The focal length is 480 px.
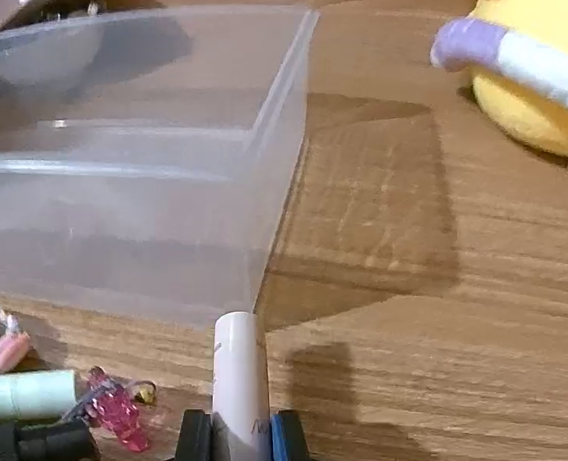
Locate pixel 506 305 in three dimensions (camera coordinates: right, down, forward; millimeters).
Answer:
(90, 27, 179)

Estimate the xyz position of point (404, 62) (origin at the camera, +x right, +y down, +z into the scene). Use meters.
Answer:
(0.099, -0.139, 0.373)

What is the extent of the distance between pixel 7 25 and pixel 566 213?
0.406 m

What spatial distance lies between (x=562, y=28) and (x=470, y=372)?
0.171 meters

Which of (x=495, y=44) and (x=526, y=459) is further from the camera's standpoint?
(x=495, y=44)

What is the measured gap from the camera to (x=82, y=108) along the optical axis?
29.4 cm

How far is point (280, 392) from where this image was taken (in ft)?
0.496

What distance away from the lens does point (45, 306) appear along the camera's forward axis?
180 mm

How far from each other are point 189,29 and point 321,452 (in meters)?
0.221

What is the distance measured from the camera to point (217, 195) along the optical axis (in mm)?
124

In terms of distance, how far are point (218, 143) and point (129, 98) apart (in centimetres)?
6.9

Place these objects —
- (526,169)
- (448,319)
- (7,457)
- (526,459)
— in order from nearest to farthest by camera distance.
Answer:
(7,457) < (526,459) < (448,319) < (526,169)

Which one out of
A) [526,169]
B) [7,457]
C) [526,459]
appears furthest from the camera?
[526,169]

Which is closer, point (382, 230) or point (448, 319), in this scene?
point (448, 319)

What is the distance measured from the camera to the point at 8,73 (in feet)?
0.917

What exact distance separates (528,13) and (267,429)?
229mm

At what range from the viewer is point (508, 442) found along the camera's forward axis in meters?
0.134

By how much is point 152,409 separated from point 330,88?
10.05 inches

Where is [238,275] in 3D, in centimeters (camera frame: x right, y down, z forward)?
(-1.4, 1.4, 14.7)

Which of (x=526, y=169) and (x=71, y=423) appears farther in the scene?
(x=526, y=169)

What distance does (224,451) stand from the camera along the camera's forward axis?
0.102 m

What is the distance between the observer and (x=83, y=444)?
4.44 inches

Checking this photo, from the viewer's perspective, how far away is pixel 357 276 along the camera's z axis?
191 millimetres
